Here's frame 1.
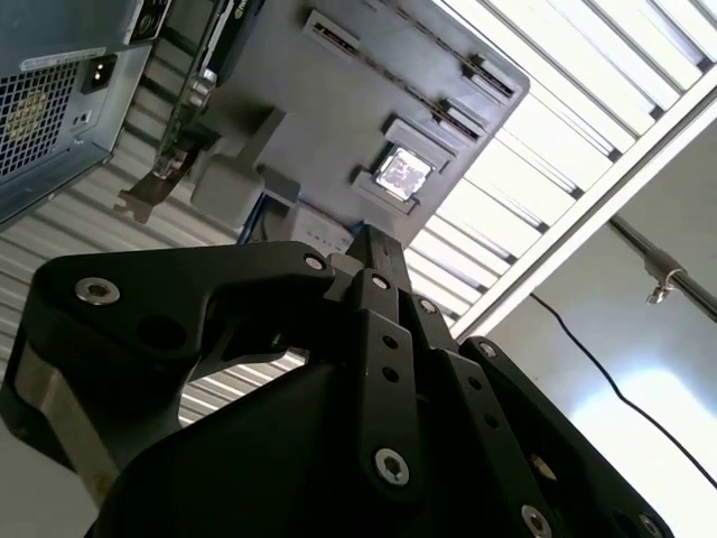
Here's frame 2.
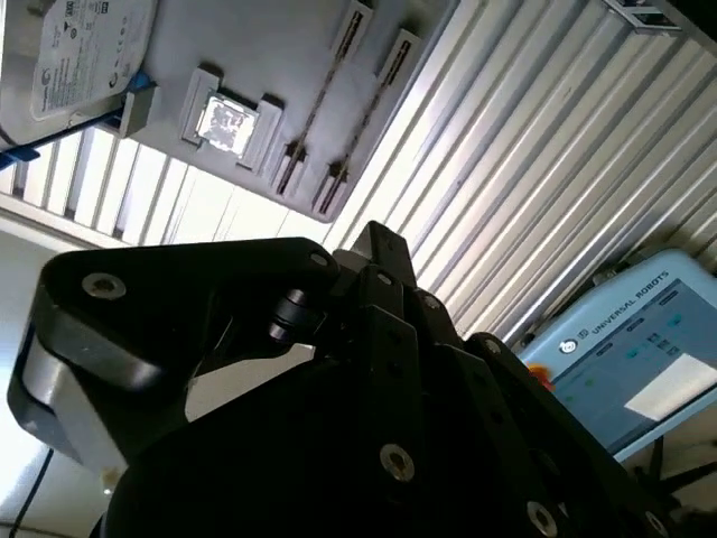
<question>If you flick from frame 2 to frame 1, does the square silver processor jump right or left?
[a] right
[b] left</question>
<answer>a</answer>
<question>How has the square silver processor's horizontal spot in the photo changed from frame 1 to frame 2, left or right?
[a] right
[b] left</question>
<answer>b</answer>
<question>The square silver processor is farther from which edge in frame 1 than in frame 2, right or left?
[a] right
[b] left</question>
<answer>b</answer>
